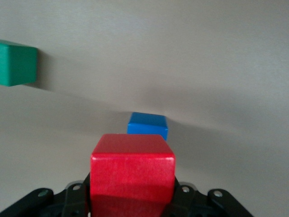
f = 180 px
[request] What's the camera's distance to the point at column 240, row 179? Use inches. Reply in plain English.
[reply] The distance from the camera to the point at column 240, row 179 is 10.9 in.
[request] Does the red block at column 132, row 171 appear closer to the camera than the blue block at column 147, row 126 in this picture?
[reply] yes
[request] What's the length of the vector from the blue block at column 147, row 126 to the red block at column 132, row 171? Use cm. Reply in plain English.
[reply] The distance separating the blue block at column 147, row 126 and the red block at column 132, row 171 is roughly 11.0 cm.
